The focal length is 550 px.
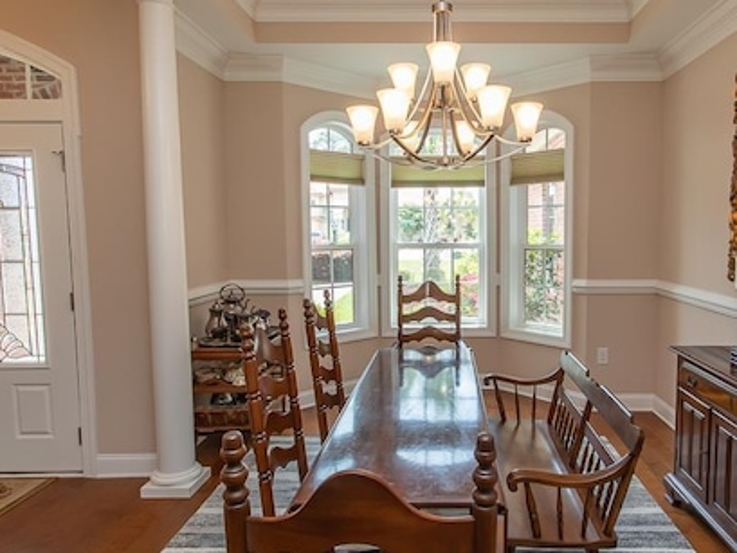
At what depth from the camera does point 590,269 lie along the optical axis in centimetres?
409

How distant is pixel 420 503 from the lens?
148 cm

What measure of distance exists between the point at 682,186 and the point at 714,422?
76.9 inches

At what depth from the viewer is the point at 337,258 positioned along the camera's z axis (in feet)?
16.0

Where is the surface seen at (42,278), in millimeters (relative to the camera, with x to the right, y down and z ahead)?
(-1809, 10, 3436)

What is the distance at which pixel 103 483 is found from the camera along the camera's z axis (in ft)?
11.2

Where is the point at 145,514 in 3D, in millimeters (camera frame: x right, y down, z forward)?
(-1124, 1225, 3051)

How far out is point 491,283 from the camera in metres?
4.85

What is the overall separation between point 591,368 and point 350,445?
2.90 metres

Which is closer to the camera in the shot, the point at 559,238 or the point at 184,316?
the point at 184,316

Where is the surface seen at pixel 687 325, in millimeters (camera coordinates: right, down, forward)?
(2178, 333, 3510)

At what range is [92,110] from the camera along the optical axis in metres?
3.28

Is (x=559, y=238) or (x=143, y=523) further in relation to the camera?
(x=559, y=238)

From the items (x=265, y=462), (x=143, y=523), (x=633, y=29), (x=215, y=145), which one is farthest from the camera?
(x=215, y=145)

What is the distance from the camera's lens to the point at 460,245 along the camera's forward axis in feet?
16.2

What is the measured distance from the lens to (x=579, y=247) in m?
4.16

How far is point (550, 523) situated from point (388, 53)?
10.9 ft

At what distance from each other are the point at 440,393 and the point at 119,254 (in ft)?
6.69

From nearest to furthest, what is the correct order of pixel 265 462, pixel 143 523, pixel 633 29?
pixel 265 462
pixel 143 523
pixel 633 29

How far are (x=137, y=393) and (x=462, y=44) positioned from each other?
3.03m

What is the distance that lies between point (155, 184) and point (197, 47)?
1.24 m

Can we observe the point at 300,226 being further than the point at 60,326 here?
Yes

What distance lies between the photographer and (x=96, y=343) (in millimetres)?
3421
